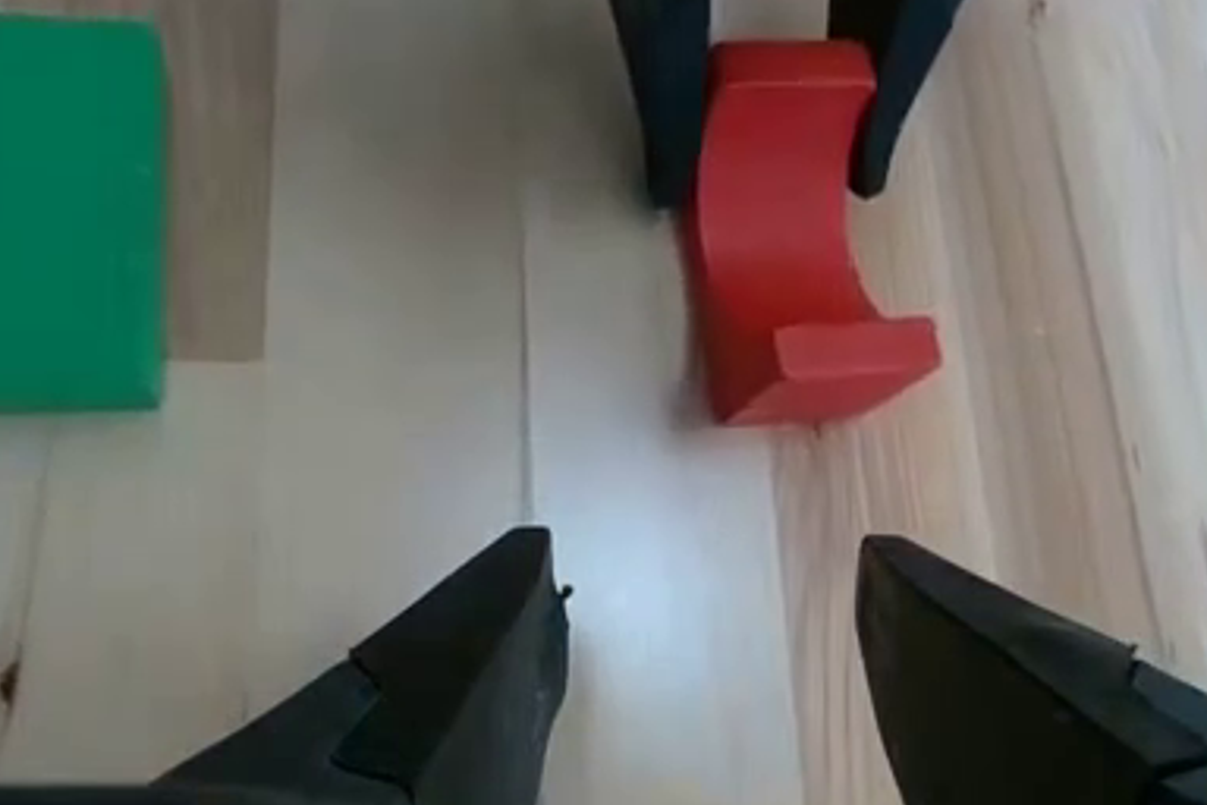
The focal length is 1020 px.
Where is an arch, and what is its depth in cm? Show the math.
Location: (806, 268)
Edges: (771, 42), (829, 421)
Size in pixels = √((829 − 771)² + (421 − 42)²) = 383 px
Actual size ≈ 6.6 cm
Distance = focal length × actual size / size in pixels = 1020 × 6.6 / 383 = 17.6 cm
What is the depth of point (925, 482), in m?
0.191
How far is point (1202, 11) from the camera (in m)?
0.246
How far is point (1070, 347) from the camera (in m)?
0.208
